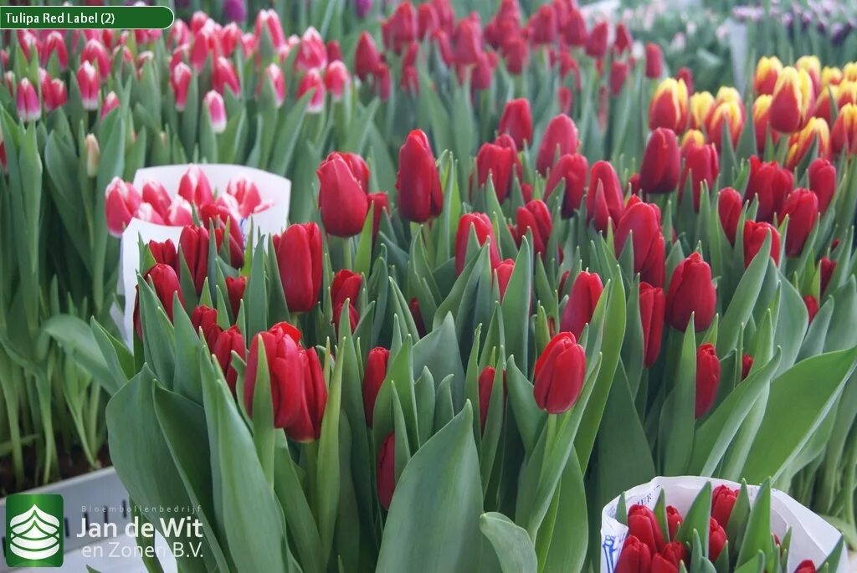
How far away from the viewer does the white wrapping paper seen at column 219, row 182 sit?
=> About 112.9 cm
